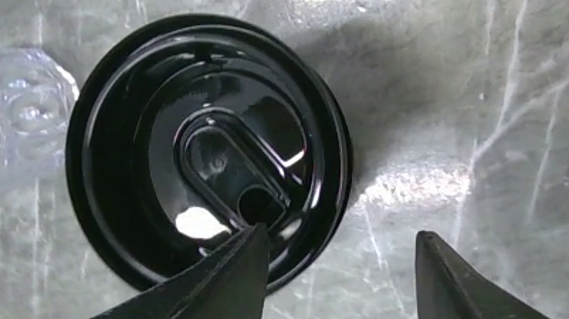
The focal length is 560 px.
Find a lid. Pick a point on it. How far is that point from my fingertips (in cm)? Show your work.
Where the fingertips would meet: pixel (340, 241), depth ≈ 14.9 cm
Lid: pixel (209, 135), depth ≈ 18.2 cm
Ahead = object depth − fingertip depth = 18.2 − 14.9 = 3.3 cm
Right of the fingertips ≈ -4.4 cm
Down from the fingertips ≈ -3.1 cm
Total distance = √(ahead² + right² + down²) = √(3.3² + (-4.4)² + (-3.1)²) = 6.3 cm
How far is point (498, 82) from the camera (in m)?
0.231
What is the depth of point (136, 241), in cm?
18.4
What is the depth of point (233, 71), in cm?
17.3
